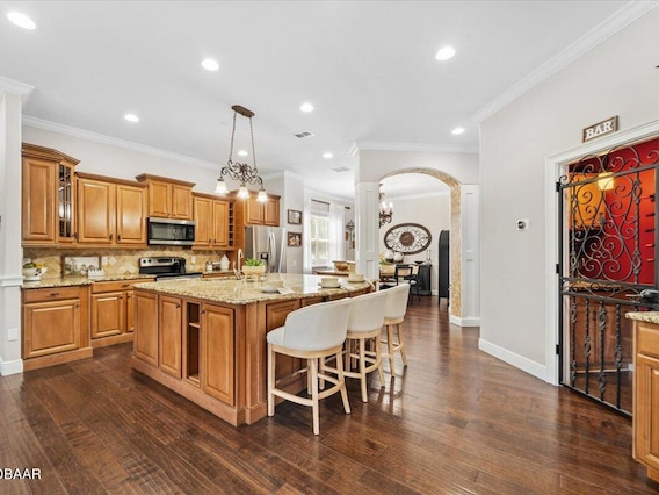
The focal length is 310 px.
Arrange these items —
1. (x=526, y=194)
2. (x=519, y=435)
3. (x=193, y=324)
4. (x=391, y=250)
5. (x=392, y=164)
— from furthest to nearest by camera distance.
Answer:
(x=391, y=250)
(x=392, y=164)
(x=526, y=194)
(x=193, y=324)
(x=519, y=435)

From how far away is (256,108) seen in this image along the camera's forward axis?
373 centimetres

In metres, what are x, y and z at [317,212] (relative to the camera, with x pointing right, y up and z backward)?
(-0.35, 0.96, -8.54)

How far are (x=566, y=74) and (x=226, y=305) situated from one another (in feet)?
11.6

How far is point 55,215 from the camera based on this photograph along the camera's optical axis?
3650mm

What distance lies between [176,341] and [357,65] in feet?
9.91

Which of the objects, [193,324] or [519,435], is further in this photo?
[193,324]

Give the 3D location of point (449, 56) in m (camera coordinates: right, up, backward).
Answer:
(1.06, 1.70, -2.83)

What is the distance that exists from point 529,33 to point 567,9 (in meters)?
0.26

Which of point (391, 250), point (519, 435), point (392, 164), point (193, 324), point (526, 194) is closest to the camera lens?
point (519, 435)

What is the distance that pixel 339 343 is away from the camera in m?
2.33

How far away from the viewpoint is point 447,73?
10.2 ft

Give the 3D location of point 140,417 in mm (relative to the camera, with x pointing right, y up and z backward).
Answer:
(-1433, -1289, -2307)

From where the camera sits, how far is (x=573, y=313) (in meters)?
2.96

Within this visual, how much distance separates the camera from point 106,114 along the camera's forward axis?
381 centimetres

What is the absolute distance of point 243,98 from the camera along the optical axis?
3.46 m

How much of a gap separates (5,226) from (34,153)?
91 centimetres

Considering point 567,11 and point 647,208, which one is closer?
point 567,11

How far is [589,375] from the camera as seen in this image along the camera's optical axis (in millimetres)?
3199

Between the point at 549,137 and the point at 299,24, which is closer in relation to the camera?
the point at 299,24

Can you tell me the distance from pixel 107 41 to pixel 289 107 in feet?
5.95

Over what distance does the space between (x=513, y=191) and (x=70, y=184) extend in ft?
17.6

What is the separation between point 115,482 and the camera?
165cm
